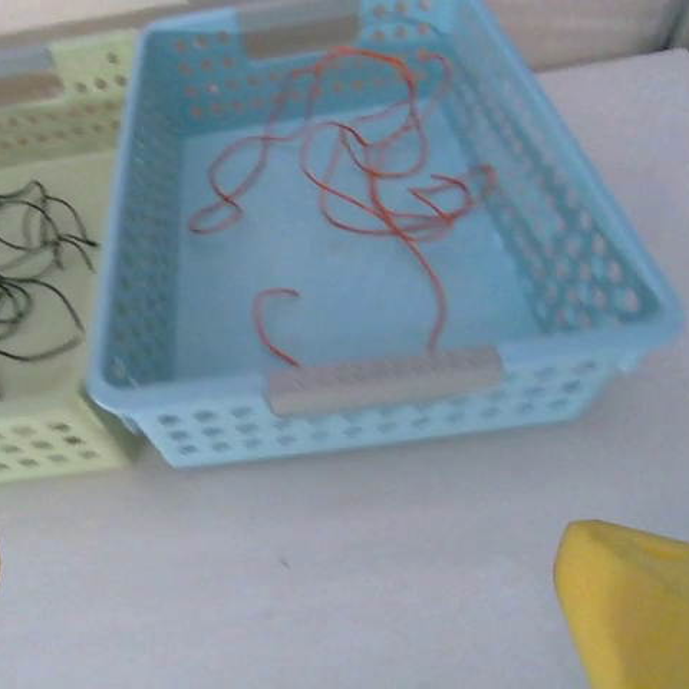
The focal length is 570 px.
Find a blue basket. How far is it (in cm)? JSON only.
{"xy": [561, 300], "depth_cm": 25.7}
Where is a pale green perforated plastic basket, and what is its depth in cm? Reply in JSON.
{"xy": [3, 121], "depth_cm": 40.8}
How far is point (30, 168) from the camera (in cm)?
43.2
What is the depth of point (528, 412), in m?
0.240
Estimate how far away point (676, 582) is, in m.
0.070
